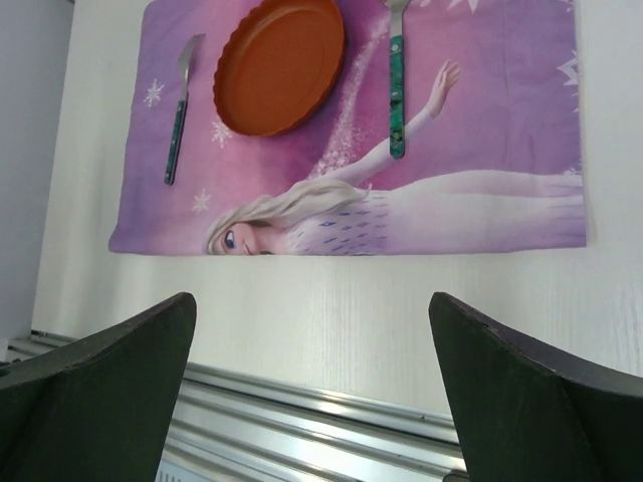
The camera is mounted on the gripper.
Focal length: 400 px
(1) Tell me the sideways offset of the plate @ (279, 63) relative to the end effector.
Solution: The lateral shift required before the jaws line up with the plate @ (279, 63) is 1.7 in to the left.
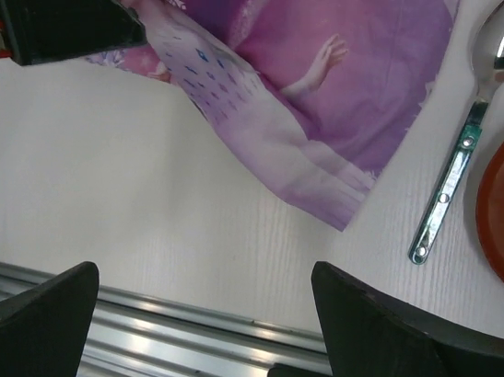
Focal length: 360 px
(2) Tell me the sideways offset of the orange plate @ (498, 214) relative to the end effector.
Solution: The lateral shift required before the jaws line up with the orange plate @ (498, 214) is 8.8 in to the right.
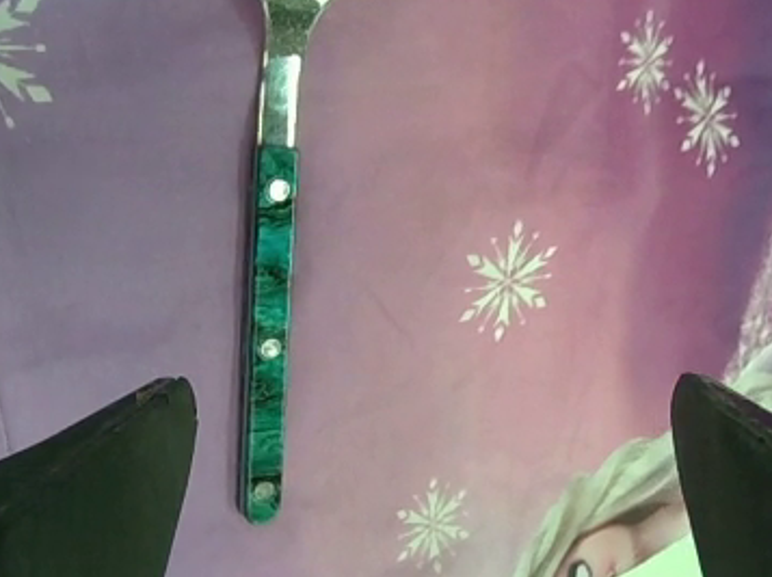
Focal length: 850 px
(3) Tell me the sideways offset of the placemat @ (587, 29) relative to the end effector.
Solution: The lateral shift required before the jaws line up with the placemat @ (587, 29) is 2.1 in to the right.
